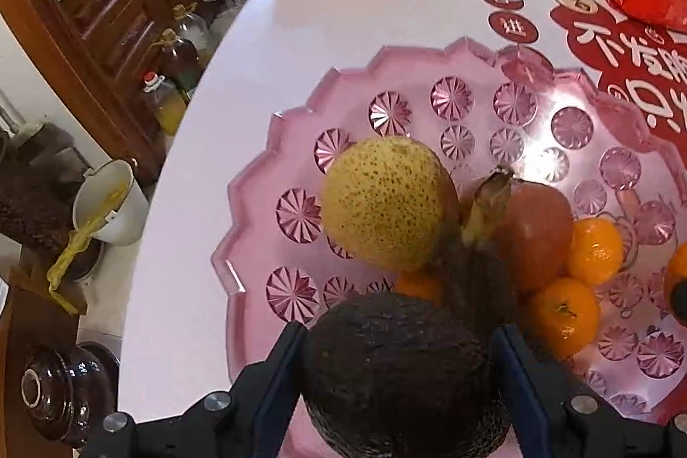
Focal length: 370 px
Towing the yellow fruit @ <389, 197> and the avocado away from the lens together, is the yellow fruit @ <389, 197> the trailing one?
no
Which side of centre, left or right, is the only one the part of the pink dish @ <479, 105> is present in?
right
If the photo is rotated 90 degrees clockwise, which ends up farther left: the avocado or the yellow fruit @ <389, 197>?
the avocado
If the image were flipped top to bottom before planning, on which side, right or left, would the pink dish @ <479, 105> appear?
right
